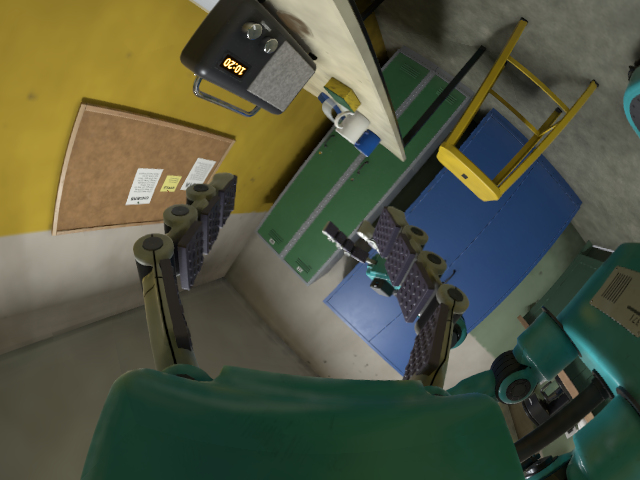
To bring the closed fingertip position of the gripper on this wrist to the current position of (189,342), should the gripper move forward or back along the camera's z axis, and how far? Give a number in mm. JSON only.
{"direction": "back", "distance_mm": 88}

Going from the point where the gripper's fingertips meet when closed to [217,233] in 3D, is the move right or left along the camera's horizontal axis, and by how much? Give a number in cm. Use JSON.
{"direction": "left", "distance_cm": 4.5}

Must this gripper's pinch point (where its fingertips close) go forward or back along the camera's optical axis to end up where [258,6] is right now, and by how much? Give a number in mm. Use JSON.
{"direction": "forward", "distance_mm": 128}

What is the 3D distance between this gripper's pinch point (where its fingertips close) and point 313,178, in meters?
1.756

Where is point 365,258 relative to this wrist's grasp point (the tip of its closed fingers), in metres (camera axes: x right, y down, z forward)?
(0.095, 0.049, 0.376)

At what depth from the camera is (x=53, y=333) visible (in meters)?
1.060

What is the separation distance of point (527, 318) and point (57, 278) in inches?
121.98

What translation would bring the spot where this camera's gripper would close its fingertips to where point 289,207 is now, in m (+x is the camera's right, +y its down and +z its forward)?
(-0.214, -0.221, 1.797)

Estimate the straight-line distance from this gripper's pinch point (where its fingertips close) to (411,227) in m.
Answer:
0.057

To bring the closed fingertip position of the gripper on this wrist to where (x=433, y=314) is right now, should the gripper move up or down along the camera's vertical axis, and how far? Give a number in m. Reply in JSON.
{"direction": "down", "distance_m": 0.042}

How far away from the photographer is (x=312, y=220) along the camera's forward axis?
1895 millimetres

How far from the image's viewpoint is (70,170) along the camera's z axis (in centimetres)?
70.1

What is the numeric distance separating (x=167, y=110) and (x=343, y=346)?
2.311 m

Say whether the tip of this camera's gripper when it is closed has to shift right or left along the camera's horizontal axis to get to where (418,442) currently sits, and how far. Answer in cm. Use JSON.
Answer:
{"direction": "right", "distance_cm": 2.3}

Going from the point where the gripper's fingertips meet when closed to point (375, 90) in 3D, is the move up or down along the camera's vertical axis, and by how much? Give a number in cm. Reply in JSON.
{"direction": "up", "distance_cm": 26.1}

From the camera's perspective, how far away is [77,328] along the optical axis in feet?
4.117

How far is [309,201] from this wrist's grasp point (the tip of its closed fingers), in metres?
1.757

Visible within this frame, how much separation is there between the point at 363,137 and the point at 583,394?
3.607ft

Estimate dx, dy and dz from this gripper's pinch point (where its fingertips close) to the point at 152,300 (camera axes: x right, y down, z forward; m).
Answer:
(-0.044, 0.031, -0.079)

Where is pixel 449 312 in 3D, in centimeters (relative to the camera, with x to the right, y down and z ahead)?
(4.8, 2.7, 9.1)
